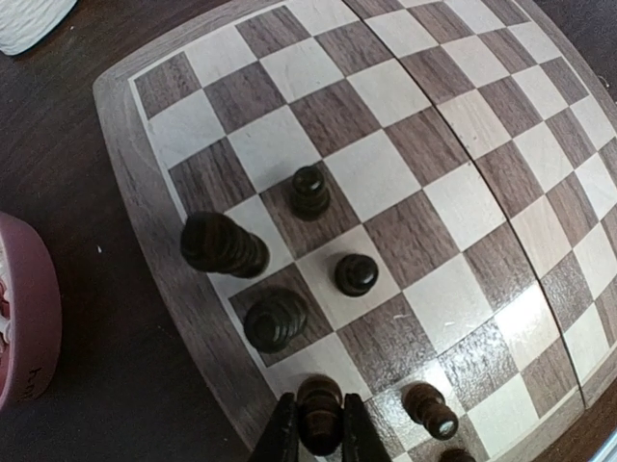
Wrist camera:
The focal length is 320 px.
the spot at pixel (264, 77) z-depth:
5.3 inches
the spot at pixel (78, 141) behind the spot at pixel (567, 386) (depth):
1.7 inches
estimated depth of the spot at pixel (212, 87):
5.3 inches
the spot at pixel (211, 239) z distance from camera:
2.9 inches
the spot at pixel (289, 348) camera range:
4.6 inches
